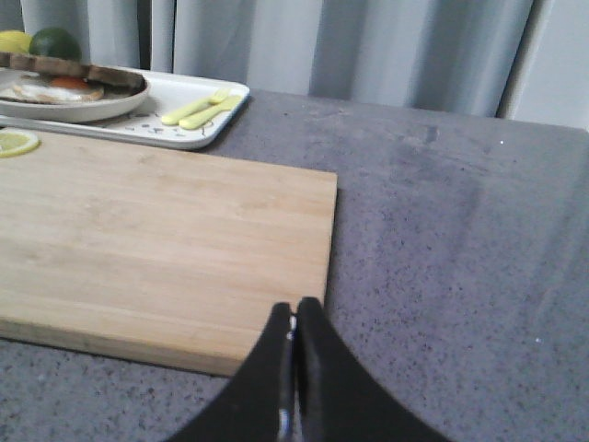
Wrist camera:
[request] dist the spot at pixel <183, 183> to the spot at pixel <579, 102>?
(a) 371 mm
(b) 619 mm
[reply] b
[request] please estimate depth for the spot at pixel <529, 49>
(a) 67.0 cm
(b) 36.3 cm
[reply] a
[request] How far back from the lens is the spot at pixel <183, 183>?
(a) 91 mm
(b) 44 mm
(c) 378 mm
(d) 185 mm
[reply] c
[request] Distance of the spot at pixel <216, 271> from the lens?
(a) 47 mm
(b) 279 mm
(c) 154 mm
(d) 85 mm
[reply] b
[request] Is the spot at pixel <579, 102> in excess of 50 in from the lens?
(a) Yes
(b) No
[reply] b
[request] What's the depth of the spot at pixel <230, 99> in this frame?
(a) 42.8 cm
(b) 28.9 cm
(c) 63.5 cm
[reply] c
